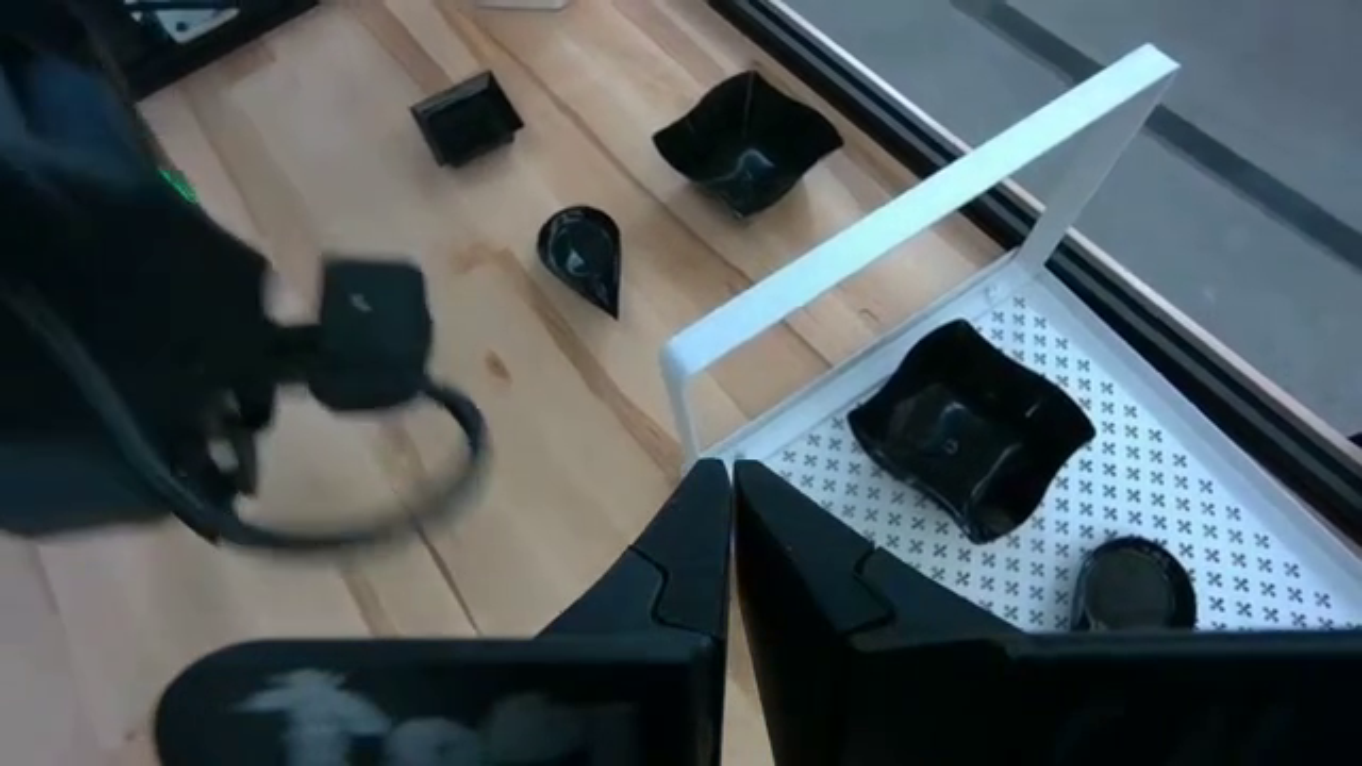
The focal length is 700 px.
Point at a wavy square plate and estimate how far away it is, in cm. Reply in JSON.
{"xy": [969, 435], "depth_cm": 35.4}
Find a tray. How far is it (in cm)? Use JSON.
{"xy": [1214, 460], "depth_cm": 34.4}
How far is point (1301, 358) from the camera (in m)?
1.245
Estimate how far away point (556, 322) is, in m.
0.410
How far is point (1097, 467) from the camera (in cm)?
34.8
